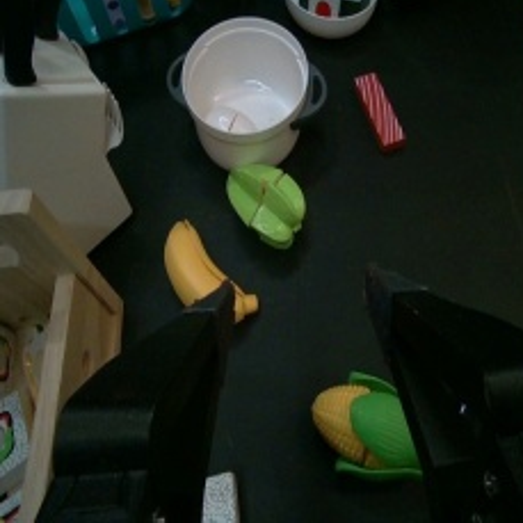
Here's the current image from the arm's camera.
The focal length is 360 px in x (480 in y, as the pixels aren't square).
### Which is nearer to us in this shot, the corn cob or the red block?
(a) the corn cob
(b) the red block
a

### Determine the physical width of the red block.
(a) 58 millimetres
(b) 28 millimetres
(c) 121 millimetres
b

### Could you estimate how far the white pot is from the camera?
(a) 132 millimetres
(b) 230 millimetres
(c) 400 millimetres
c

